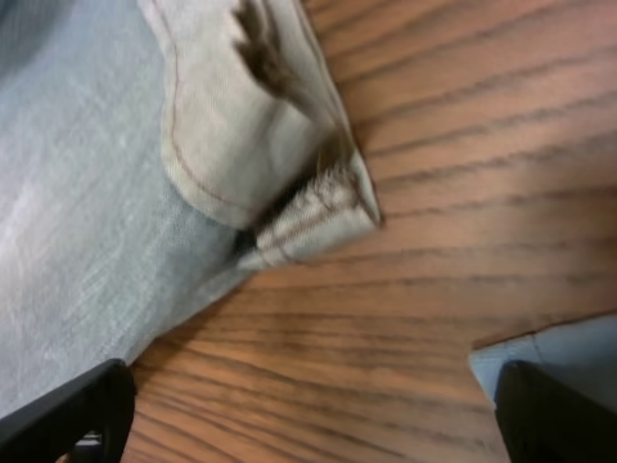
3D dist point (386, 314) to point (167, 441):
0.116 metres
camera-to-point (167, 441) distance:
0.171 metres
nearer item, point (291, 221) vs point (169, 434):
point (291, 221)
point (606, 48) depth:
0.085 metres
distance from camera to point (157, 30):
0.153 metres
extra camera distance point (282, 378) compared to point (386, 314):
0.021 metres
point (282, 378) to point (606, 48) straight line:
0.123 metres
